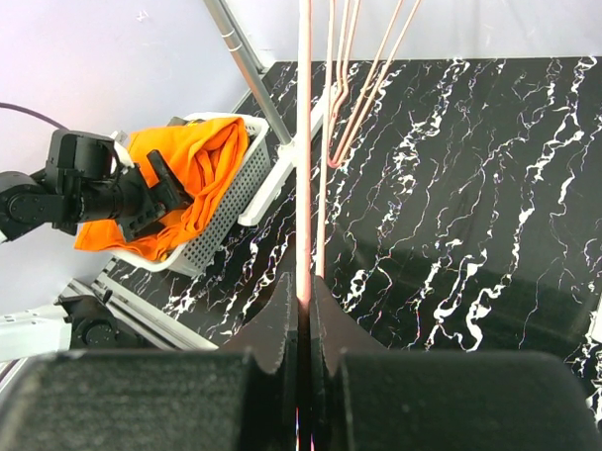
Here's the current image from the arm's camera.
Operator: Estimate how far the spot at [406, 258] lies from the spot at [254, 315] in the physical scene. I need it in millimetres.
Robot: Best guess: 253 mm.
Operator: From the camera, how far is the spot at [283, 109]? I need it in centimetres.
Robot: I'd estimate 92.4 cm.
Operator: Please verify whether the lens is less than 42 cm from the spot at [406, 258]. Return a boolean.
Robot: False
